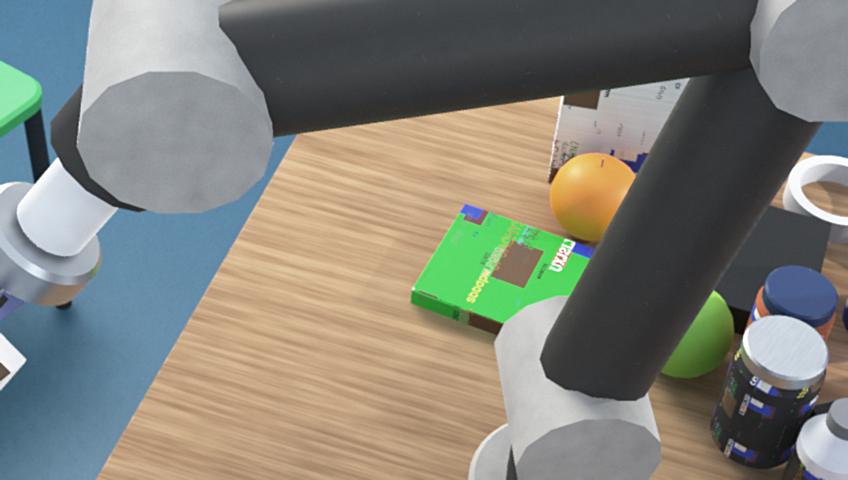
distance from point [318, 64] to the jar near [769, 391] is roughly 0.51 metres
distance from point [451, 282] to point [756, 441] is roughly 0.30 metres
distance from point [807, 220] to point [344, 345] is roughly 0.45 metres
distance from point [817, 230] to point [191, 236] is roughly 1.44 metres
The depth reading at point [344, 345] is 1.22 metres.
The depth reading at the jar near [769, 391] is 1.09 metres.
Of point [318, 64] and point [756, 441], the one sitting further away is point [756, 441].
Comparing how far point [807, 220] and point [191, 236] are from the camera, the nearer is point [807, 220].
